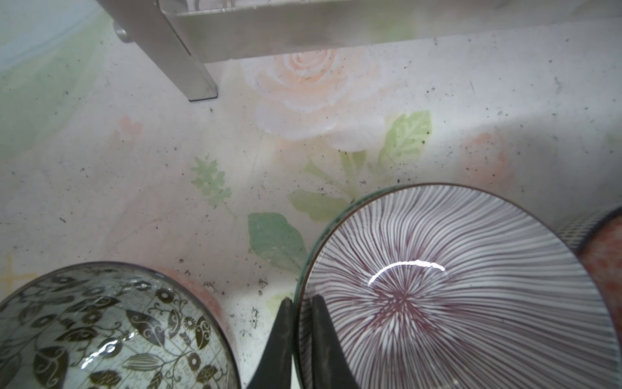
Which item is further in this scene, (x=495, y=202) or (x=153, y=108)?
(x=153, y=108)

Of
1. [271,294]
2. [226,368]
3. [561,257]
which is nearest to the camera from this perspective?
[561,257]

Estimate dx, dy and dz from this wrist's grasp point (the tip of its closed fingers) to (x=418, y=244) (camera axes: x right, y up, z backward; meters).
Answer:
(0.064, 0.022, -0.024)

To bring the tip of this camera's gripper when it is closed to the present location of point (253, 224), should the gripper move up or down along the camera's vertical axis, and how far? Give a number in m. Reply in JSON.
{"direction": "up", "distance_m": 0.027}

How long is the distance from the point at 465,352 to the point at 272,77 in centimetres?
19.2

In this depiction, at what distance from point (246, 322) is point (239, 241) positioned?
50 mm

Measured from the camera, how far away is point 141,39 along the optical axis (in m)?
0.100

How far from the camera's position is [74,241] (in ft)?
0.478

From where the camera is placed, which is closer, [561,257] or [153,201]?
[561,257]

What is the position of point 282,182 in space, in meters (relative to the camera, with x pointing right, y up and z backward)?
(-0.015, 0.003, -0.155)

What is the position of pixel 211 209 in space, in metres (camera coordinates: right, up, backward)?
(-0.063, -0.014, -0.151)

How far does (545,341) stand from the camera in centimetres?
9.9

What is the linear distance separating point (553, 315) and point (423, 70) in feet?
0.505

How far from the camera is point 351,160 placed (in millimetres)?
158

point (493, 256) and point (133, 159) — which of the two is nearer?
point (493, 256)

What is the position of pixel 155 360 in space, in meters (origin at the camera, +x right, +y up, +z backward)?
(-0.091, -0.100, -0.134)

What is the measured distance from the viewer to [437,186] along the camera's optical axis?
0.334 ft

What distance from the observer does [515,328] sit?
10.5 cm

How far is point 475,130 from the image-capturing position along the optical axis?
0.164 meters

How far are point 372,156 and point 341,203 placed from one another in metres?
0.040

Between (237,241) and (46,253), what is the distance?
0.126 meters

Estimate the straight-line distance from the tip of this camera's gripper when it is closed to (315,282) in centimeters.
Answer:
1.4

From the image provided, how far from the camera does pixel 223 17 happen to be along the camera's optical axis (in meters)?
0.091

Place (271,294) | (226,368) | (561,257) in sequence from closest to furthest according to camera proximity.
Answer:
(561,257), (226,368), (271,294)

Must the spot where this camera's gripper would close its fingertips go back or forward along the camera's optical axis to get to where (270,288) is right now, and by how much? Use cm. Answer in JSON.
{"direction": "forward", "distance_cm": 5.5}

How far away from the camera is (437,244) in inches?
4.58

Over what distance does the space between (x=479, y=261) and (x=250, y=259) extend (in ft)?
0.434
